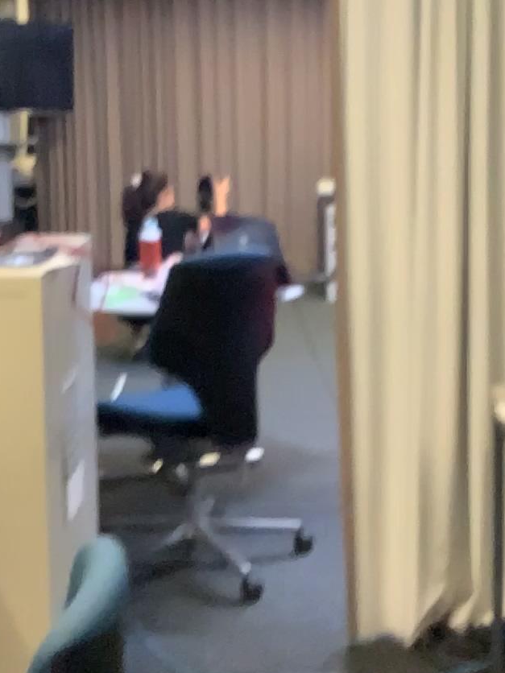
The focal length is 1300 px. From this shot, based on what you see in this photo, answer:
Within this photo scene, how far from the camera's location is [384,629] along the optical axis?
3.45 meters

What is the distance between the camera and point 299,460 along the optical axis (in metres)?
4.95

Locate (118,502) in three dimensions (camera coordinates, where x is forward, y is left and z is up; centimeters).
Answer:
(456, 46, -57)

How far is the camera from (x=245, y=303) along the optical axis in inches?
151

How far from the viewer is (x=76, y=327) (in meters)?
2.89

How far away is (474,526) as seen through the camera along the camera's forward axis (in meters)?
3.41

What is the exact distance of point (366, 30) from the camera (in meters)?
3.15

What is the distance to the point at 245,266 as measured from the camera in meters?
3.82

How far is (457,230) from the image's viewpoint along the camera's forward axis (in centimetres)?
326

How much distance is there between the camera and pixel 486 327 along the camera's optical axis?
3.32 meters
